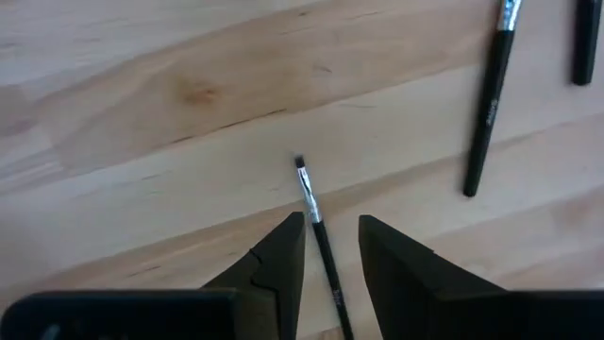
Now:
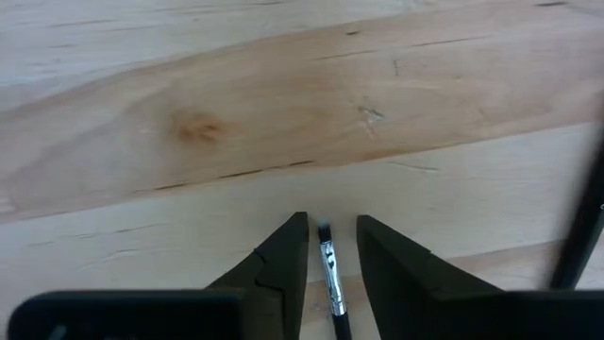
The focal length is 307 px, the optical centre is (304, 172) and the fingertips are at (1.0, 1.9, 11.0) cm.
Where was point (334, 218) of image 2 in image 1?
[306, 151]
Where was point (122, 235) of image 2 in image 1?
[148, 181]
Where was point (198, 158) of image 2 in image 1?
[202, 115]
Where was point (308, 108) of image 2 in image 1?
[278, 70]
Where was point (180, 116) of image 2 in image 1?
[185, 85]
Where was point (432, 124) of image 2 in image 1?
[367, 74]
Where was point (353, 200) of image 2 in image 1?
[319, 136]
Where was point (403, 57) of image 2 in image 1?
[340, 28]
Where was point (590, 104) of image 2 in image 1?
[472, 51]
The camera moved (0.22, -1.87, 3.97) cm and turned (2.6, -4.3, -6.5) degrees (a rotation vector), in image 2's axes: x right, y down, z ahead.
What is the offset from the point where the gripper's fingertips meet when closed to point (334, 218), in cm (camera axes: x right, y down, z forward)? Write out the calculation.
In image 1: (306, 151)
Lens distortion: small
Corrected for the turn = (306, 151) rotated by (-2.6, 4.3, 6.5) degrees = (331, 167)
Parallax in y = 167 - 218 = -51 px
Pixels from centre = 167 - 172 = -5 px
Depth = (focal length × move down - pixels from centre × move ahead) / parallax = (307 × (-1.87) - (-5) × 3.97) / (-51) = (-574.09 - (-19.85)) / (-51) = -554.24 / (-51) = 10.9 cm
Right of the camera = (x - centre x) × depth / focal length = (334 - 304) × 10.9 / 307 = 1.1 cm
Down from the camera = (y - centre y) × depth / focal length = (218 - 172) × 10.9 / 307 = 1.6 cm
Offset = (right, down, depth) - fingertips = (1.1, 1.6, 10.9) - (1.0, 1.9, 11.0) = (0.1, -0.3, -0.1) cm
Between the fingers? yes
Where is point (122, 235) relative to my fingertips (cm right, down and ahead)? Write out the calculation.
In image 1: (148, 181)
Lens distortion: small
Corrected for the turn = (148, 181) rotated by (-2.6, 4.3, 6.5) degrees = (175, 179)
Parallax in y = 179 - 235 = -56 px
Pixels from centre = 179 - 172 = 7 px
Depth = (focal length × move down - pixels from centre × move ahead) / parallax = (307 × (-1.87) - 7 × 3.97) / (-56) = (-574.09 - 27.79) / (-56) = -601.88 / (-56) = 10.7 cm
Right of the camera = (x - centre x) × depth / focal length = (122 - 304) × 10.7 / 307 = -6.3 cm
Down from the camera = (y - centre y) × depth / focal length = (235 - 172) × 10.7 / 307 = 2.2 cm
Offset = (right, down, depth) - fingertips = (-6.3, 2.2, 10.7) - (1.0, 1.9, 11.0) = (-7.3, 0.3, -0.3) cm
Between the fingers? no
